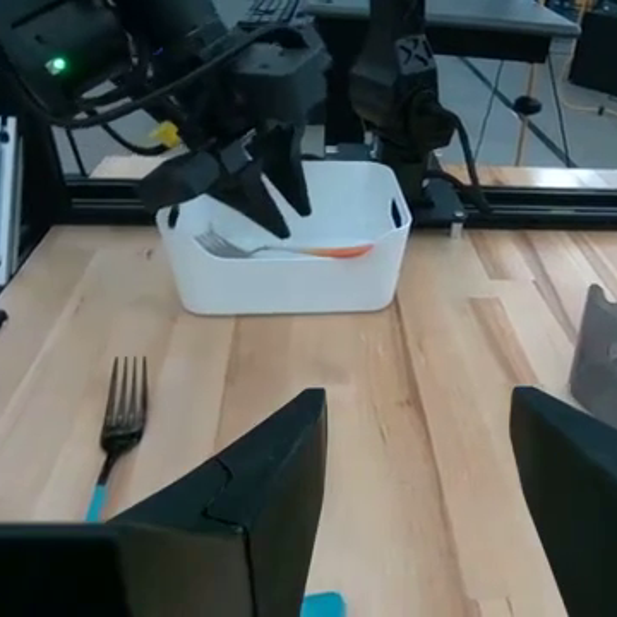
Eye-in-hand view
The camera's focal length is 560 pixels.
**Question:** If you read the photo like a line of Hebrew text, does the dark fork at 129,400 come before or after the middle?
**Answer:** after

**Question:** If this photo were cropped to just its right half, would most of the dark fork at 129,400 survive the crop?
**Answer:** no

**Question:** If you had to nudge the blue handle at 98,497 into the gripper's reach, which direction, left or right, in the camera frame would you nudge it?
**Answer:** right

